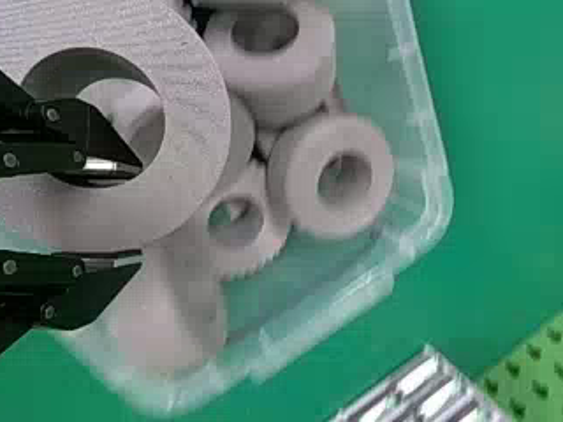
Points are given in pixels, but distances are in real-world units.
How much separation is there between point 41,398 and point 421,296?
46.5 cm

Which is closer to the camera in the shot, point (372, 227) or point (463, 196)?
point (372, 227)

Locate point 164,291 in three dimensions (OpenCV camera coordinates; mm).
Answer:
(-70, 48, 229)

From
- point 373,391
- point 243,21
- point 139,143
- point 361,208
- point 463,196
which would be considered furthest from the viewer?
point 373,391

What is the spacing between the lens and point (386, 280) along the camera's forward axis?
1.000ft

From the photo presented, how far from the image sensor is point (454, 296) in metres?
0.556

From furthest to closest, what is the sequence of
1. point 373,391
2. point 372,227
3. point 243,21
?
point 373,391 → point 372,227 → point 243,21

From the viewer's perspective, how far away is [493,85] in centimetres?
45.8

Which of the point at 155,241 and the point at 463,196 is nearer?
the point at 155,241

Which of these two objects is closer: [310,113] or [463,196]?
[310,113]

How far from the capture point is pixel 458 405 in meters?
0.475

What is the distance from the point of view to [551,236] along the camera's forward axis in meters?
0.597

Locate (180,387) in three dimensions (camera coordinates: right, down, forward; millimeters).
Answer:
(-72, 127, 273)

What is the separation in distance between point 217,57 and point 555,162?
0.529 m

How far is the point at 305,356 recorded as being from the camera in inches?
19.24

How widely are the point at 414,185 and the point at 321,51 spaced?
131 mm

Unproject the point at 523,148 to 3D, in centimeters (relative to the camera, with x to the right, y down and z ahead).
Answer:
(33.5, -8.7, 51.0)

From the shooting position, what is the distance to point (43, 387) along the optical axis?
0.374 meters

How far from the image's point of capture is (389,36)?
0.793ft

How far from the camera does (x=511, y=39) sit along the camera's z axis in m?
0.445

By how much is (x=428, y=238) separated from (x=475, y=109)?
0.815 feet

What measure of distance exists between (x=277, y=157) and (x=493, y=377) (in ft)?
1.962

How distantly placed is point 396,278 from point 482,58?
0.292m
